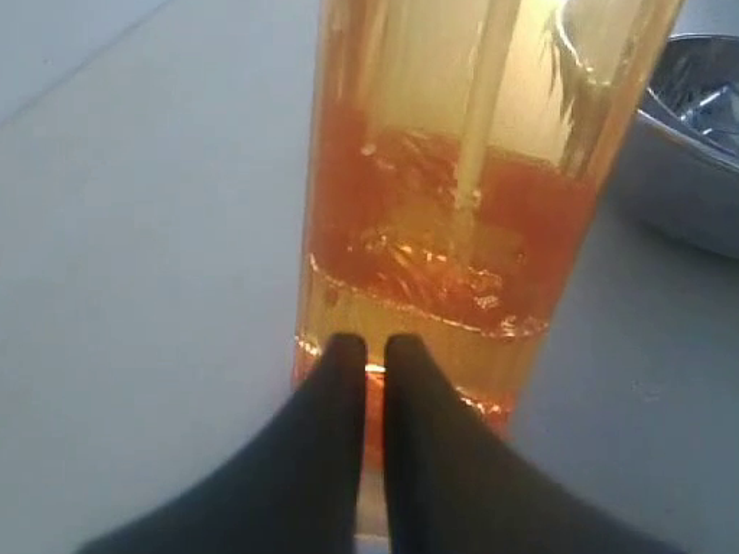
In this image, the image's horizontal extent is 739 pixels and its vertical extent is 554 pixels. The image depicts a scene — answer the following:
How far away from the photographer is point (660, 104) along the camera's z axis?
30.3cm

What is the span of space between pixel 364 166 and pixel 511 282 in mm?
47

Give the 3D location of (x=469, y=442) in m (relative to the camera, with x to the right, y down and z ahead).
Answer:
(0.013, 0.020, 0.091)

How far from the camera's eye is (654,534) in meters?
0.240

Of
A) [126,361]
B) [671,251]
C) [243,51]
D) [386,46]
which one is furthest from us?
[243,51]

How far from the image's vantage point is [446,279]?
173 millimetres

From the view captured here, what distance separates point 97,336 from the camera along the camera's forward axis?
0.275 metres

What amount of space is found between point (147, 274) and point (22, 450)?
84 mm

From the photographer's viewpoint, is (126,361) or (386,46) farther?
(126,361)

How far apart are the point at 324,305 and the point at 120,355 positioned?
0.356 feet

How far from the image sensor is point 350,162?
0.160m

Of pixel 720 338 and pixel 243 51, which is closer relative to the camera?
pixel 720 338

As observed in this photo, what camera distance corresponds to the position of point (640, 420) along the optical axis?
0.891 ft

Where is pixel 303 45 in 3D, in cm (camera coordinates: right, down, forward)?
(-4.3, -15.1, 45.4)

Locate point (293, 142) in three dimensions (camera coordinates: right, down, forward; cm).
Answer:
(-4.1, -7.2, 37.6)

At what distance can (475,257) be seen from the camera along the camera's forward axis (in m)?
0.167

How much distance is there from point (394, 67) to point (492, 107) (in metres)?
0.021

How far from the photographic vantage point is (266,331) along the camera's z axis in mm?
284

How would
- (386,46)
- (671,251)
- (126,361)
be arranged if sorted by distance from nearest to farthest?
1. (386,46)
2. (126,361)
3. (671,251)

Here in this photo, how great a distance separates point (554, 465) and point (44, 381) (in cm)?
18.2

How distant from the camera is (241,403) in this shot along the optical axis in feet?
0.852

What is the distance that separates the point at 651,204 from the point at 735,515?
5.33 inches

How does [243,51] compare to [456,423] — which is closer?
[456,423]
